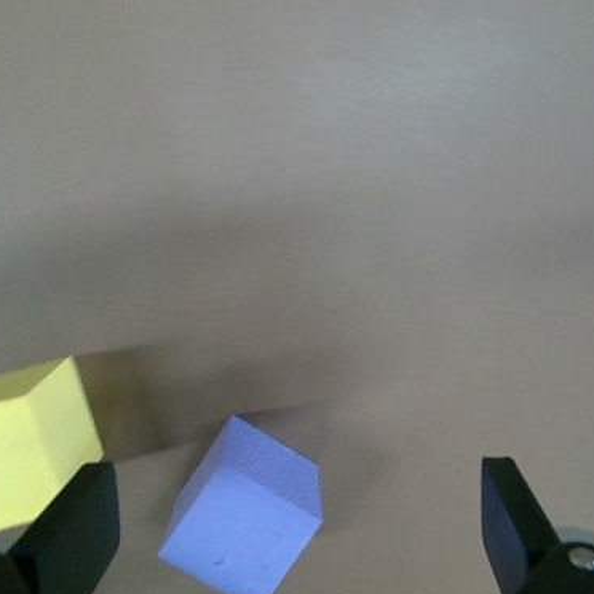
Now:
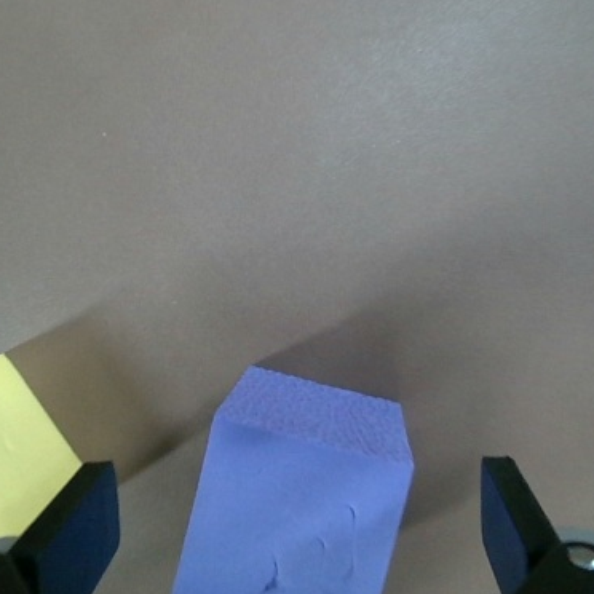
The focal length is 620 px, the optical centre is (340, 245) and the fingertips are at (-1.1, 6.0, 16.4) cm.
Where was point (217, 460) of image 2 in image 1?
[201, 482]
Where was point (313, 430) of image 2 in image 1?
[267, 480]
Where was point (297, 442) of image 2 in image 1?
[259, 489]
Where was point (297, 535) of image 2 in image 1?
[243, 539]
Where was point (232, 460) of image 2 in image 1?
[210, 484]
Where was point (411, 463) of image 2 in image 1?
[320, 518]
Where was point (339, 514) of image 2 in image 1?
[270, 535]
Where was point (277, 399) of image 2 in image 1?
[246, 451]
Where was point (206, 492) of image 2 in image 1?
[190, 500]
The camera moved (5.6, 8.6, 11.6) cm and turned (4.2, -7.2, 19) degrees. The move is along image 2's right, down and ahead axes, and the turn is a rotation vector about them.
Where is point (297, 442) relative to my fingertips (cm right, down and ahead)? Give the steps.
Same point in image 1: (259, 489)
Lens distortion: small
With the camera's turn undone = (259, 489) rotated by (-4.2, 7.2, -19) degrees = (429, 543)
Parallax in x = 429 - 297 = 132 px
Pixels from centre = 429 - 340 = 89 px
Depth = (focal length * move right - pixels from centre * move ahead) / parallax = (620 * 5.6 - 89 * 11.6) / 132 = (3472 - 1032.4) / 132 = 2439.6 / 132 = 18.5 cm
Right of the camera = (x - centre x) * depth / focal length = (297 - 340) * 18.5 / 620 = -1.3 cm
Down from the camera = (y - centre y) * depth / focal length = (442 - 245) * 18.5 / 620 = 5.9 cm
From the fingertips = (right, down, depth) - fingertips = (-1.3, 5.9, 18.5) - (-1.1, 6.0, 16.4) = (-0.2, -0.1, 2.1) cm
If I closed now, would that point be between the fingertips? no
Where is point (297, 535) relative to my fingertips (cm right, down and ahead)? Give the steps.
Same point in image 1: (243, 539)
Lens distortion: small
With the camera's turn undone = (243, 539) rotated by (-4.2, 7.2, -19) degrees = (430, 599)
Parallax in x = 430 - 297 = 133 px
Pixels from centre = 430 - 340 = 90 px
Depth = (focal length * move right - pixels from centre * move ahead) / parallax = (620 * 5.6 - 90 * 11.6) / 133 = (3472 - 1044) / 133 = 2428 / 133 = 18.3 cm
Right of the camera = (x - centre x) * depth / focal length = (297 - 340) * 18.3 / 620 = -1.3 cm
Down from the camera = (y - centre y) * depth / focal length = (535 - 245) * 18.3 / 620 = 8.6 cm
From the fingertips = (right, down, depth) - fingertips = (-1.3, 8.6, 18.3) - (-1.1, 6.0, 16.4) = (-0.2, 2.6, 1.9) cm
If I closed now, would that point be between the fingertips? no
